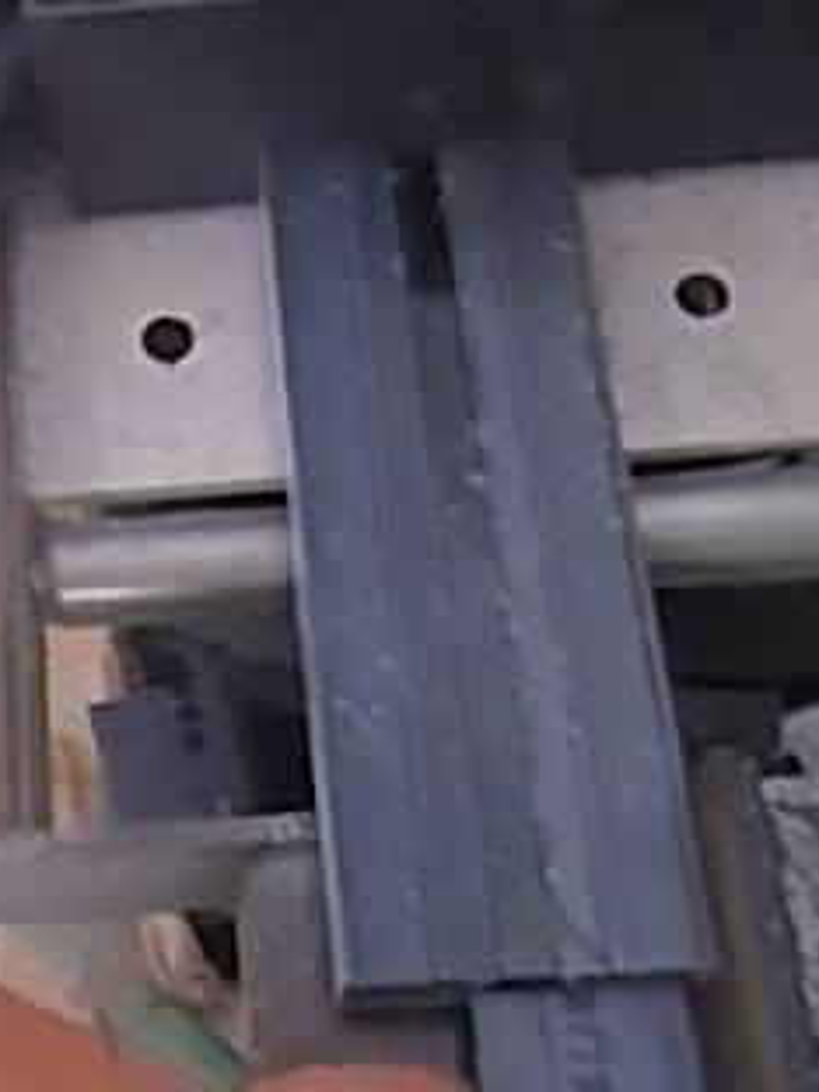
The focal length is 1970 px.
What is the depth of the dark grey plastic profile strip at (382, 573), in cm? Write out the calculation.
Edges: (360, 152), (424, 999)
True size ≈ 27.8 cm
Size in pixels = √((424 − 360)² + (999 − 152)²) = 849 px
Depth = focal length × true size ÷ size in pixels = 1970 × 27.8 ÷ 849 = 64.5 cm
